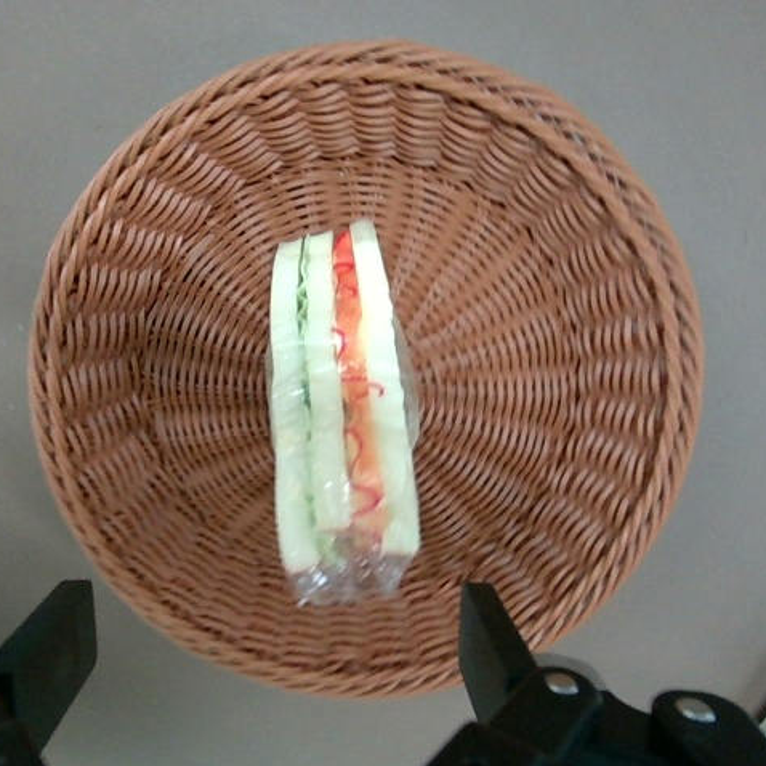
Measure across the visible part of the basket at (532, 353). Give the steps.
Real span ≈ 29.0 cm
Opposite edges: (56, 498), (672, 238)
Span in the image = √((672 - 56)² + (498 - 238)²) = 669 px
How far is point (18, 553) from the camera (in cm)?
35.4
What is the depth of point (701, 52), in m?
0.284
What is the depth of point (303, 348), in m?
0.241
